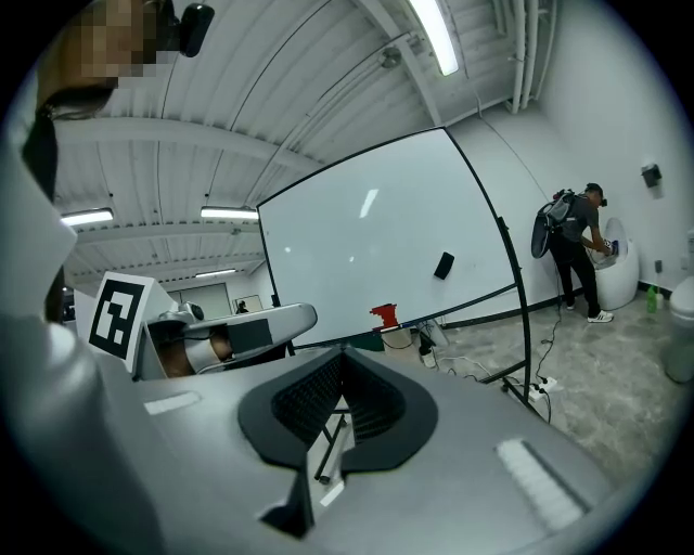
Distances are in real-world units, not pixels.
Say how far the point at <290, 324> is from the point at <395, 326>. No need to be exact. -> Around 60 cm.
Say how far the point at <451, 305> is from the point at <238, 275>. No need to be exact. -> Around 548 cm.
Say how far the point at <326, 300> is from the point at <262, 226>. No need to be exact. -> Around 52 cm.
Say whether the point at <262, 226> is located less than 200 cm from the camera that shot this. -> yes
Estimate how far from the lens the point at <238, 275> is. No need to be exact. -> 452 cm from the camera.
